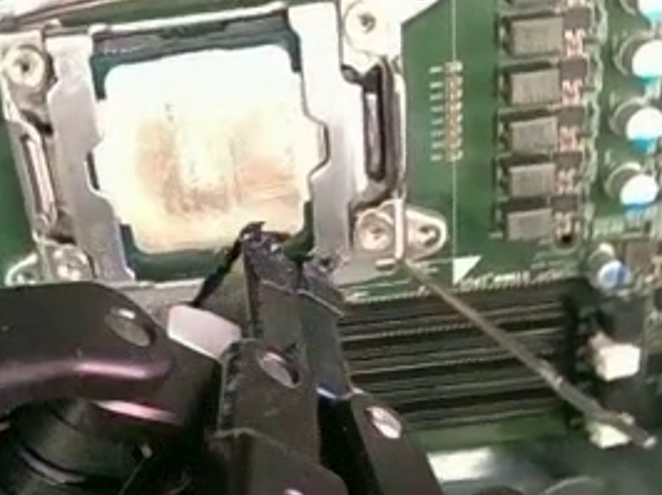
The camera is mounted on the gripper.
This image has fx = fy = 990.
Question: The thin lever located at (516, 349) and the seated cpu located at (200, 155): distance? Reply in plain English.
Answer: 0.092 m or so.

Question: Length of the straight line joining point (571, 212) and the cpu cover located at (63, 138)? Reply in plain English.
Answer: Roughly 0.114 m.

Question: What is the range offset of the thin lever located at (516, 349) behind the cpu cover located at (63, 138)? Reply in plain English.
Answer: by 0.040 m

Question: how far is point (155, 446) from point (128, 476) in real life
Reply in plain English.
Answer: Best guess: 0.005 m.

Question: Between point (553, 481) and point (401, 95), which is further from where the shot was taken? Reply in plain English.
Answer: Point (553, 481), by depth.

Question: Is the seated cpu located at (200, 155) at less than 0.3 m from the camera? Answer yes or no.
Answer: yes

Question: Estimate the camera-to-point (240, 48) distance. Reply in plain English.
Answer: Somewhere near 0.202 m.

